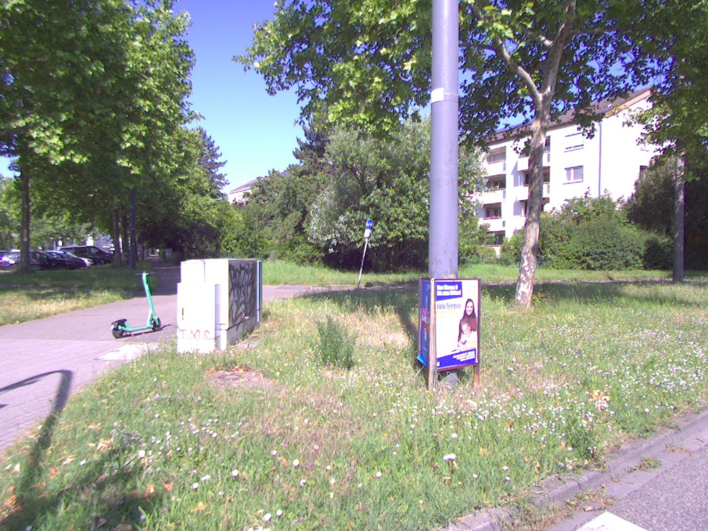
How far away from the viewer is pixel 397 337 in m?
8.40

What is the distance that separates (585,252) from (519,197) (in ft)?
60.4

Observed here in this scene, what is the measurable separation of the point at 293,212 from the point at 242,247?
6995 millimetres

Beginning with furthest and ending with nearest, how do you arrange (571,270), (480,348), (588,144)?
1. (588,144)
2. (571,270)
3. (480,348)

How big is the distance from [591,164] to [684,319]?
37.6m

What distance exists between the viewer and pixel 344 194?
28029 mm

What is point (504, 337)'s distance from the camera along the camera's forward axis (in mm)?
8840

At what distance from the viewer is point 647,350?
25.3ft

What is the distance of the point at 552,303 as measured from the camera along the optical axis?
13181 mm

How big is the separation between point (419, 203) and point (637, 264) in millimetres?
17478

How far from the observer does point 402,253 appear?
100ft

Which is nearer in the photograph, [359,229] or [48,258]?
[359,229]

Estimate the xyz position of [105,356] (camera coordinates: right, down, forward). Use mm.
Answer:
(-3781, 1335, 7889)

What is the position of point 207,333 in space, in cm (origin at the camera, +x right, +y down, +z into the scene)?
(-229, 101, 812)

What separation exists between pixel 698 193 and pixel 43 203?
47.5 m

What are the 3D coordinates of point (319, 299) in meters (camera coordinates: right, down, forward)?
(-1.00, 0.92, 14.85)

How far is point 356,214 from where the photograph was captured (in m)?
28.0

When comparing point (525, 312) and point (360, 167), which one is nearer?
point (525, 312)

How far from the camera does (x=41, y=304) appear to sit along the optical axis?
569 inches

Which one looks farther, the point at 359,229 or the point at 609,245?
the point at 609,245

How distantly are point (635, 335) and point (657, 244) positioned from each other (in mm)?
34496

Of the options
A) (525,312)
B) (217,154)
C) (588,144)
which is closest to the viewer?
(525,312)

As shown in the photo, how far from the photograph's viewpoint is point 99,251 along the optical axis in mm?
53134
